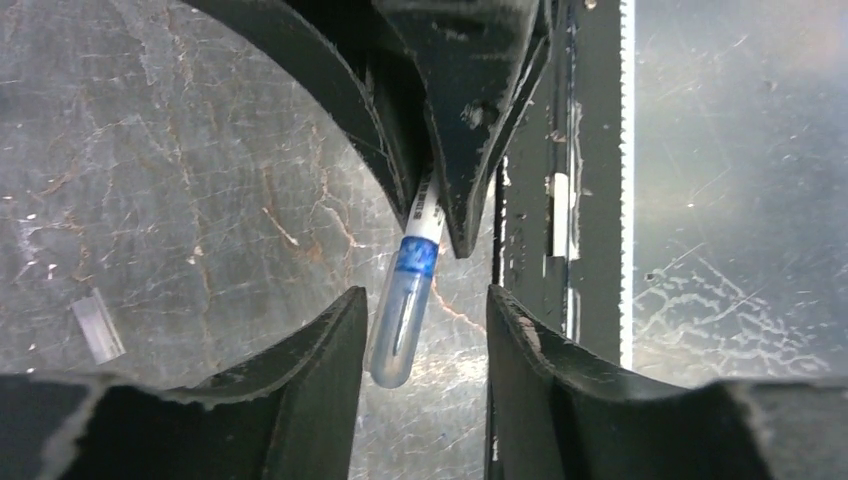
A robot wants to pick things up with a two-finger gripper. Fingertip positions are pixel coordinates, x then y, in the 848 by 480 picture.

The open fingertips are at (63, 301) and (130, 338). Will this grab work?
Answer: No

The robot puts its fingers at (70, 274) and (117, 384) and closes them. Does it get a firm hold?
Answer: Yes

